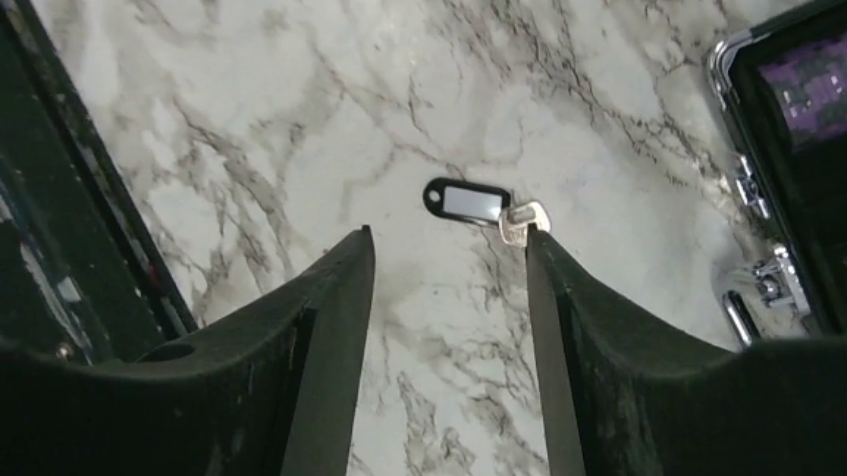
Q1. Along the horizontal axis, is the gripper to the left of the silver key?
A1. Yes

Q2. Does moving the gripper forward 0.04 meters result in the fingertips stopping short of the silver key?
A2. Yes

